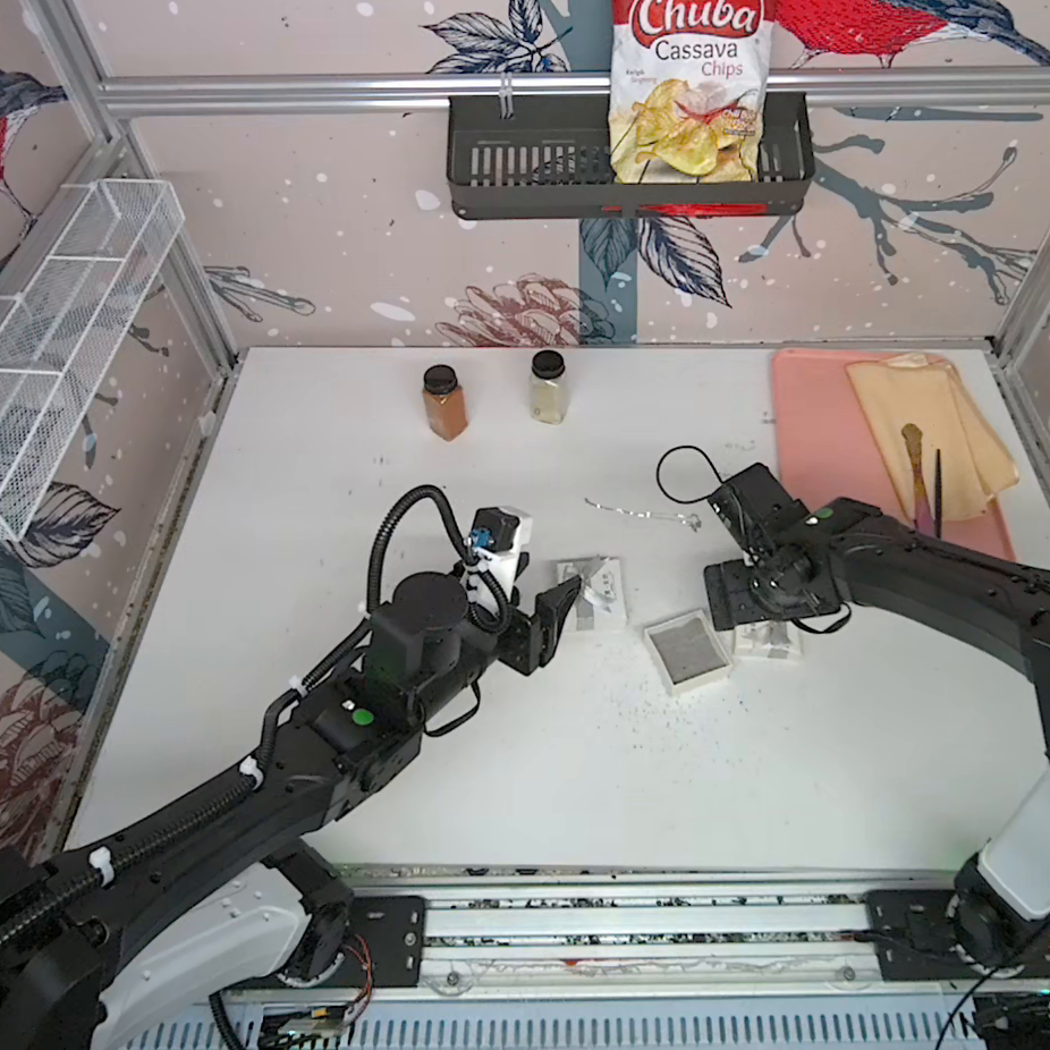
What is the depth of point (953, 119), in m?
1.000
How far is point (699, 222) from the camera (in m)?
1.127
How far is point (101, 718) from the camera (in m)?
0.934
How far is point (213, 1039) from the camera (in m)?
0.705
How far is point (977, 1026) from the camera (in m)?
0.706
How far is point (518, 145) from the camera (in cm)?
95.5
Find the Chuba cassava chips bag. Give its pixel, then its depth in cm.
(692, 27), 84.5 cm
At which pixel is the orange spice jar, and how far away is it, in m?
(445, 403), 1.067 m
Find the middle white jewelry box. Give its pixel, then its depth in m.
(600, 606), 0.917 m
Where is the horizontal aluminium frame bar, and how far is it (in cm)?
(1012, 86), 93.5 cm
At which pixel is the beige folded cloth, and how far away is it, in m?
(904, 389), 1.163 m
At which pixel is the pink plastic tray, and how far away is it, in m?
(833, 441), 1.108 m
